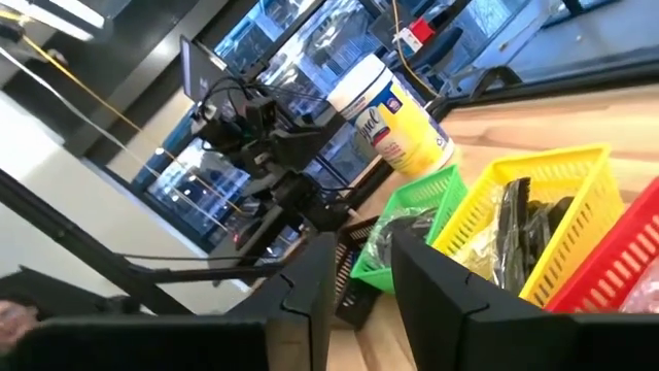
For pointing at the red plastic basket at x=595, y=290, the required shift in the wrist image is down.
Along where the gripper points, the separation between its tips and the yellow basket at x=568, y=171 is 167 mm.
In the gripper's forward direction, the gap from the tips to the red plastic basket at x=595, y=290 measures 61 mm.
Measured against the claw, the red plastic basket at x=595, y=290 lies right.
The lateral correction needed for the yellow basket at x=568, y=171 is to the right.
